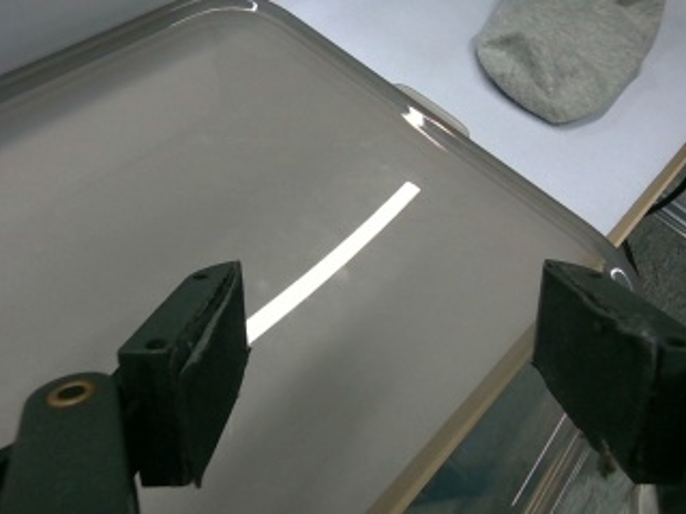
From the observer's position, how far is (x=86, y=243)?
0.152 meters

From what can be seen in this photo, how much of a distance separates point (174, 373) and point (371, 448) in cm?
8.4

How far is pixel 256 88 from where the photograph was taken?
0.199 metres

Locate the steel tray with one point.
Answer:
[116, 213]

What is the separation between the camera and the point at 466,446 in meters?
0.135

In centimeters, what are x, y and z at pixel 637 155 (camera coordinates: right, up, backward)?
(13.8, 4.8, -21.3)

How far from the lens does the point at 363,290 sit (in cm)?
15.8

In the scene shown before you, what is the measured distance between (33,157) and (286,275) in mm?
100

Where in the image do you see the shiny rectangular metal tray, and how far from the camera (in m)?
[61, 191], 0.161 m

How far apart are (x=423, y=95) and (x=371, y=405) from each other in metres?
0.143

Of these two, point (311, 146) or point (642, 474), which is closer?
point (642, 474)

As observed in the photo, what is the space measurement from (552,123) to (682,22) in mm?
150

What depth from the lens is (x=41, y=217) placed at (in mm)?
155

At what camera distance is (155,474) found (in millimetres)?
68

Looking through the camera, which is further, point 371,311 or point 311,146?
point 311,146

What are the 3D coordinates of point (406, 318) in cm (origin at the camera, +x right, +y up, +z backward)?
(2.1, -2.0, -15.4)

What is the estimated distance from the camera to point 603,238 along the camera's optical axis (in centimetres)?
17.6

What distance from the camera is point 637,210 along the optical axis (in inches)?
7.69

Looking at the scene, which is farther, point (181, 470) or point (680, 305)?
point (680, 305)
